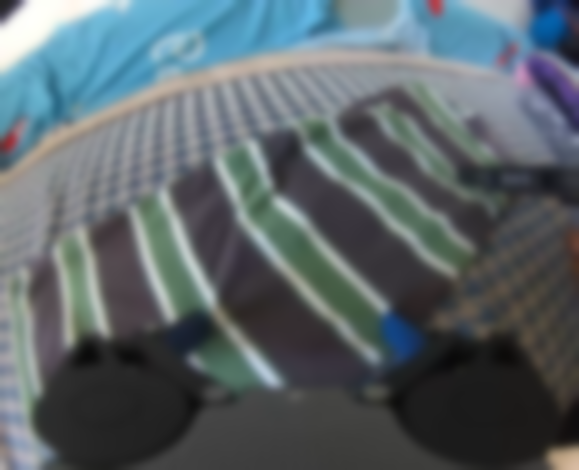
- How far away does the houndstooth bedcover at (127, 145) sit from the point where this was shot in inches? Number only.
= 9.6
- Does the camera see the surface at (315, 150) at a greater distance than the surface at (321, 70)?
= no
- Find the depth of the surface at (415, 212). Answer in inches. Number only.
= 7.2
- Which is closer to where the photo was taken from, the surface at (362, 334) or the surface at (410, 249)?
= surface at (362, 334)
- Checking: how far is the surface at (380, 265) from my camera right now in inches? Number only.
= 6.5
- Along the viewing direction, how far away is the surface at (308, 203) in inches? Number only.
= 7.4
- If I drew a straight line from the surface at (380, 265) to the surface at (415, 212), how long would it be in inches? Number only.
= 2.1
